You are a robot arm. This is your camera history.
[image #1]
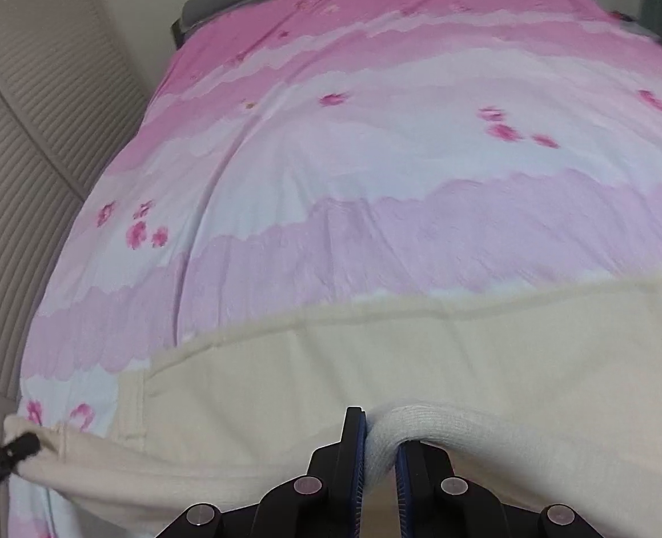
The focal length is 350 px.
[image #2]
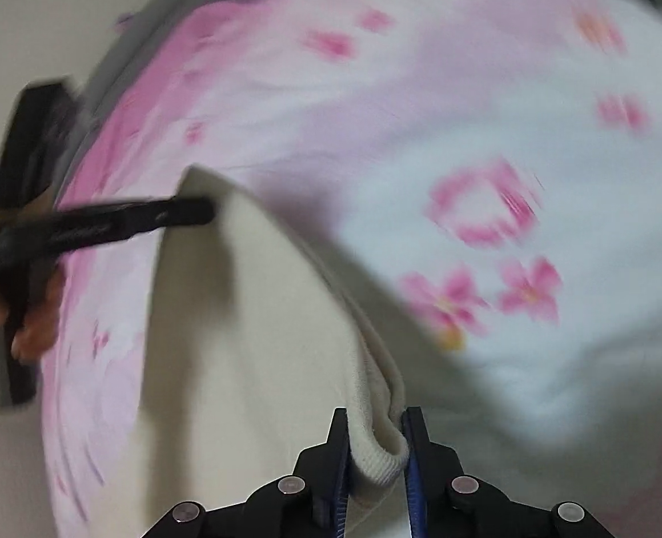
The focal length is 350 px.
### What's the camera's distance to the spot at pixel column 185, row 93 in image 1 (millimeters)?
I'd estimate 886 millimeters.

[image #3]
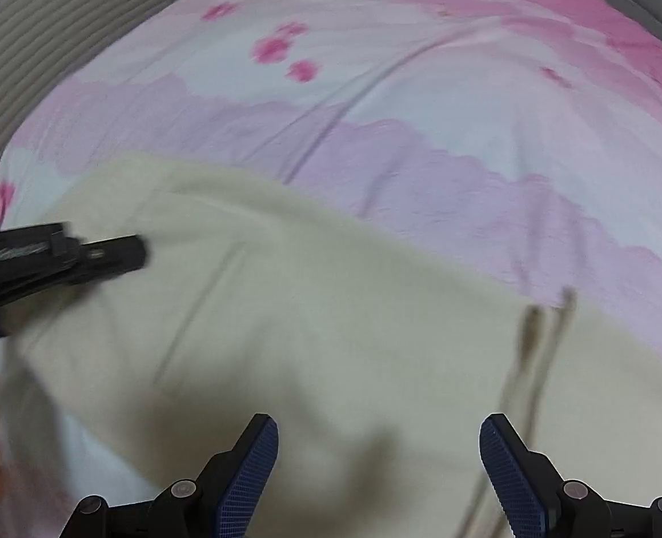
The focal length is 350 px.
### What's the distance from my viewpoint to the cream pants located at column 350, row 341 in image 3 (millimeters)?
That's 220 millimeters.

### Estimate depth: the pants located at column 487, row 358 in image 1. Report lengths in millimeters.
The pants located at column 487, row 358 in image 1 sits about 257 millimeters away.

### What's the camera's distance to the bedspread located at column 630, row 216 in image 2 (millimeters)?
Looks like 140 millimeters.

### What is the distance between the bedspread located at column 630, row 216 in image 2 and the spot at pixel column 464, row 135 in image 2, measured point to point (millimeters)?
Roughly 126 millimeters in a straight line.

